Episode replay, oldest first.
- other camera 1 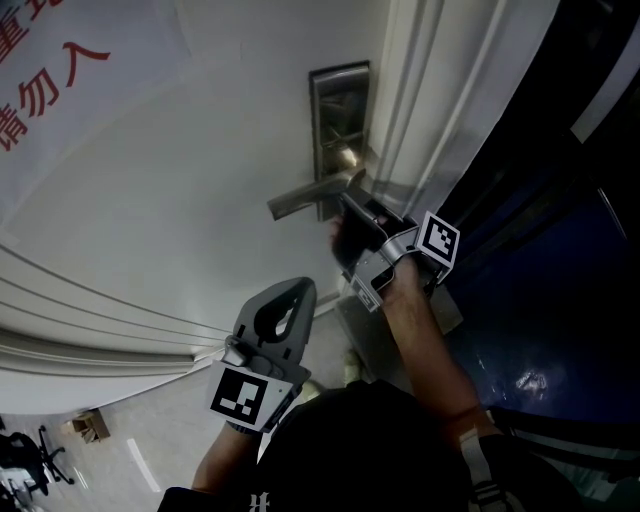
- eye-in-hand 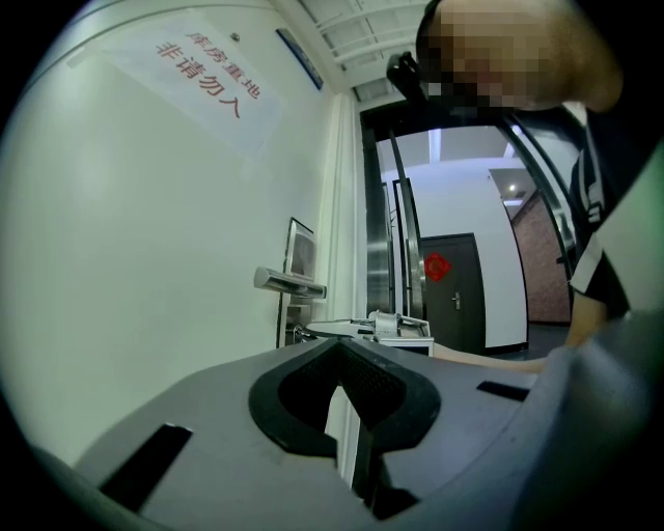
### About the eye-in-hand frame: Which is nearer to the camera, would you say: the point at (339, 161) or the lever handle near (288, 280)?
the lever handle near (288, 280)

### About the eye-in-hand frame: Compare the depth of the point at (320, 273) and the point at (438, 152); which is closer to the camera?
the point at (320, 273)

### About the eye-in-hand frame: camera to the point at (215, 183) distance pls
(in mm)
152 millimetres

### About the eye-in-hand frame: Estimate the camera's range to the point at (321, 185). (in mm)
378 millimetres

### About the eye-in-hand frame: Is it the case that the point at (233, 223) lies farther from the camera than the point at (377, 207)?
nope

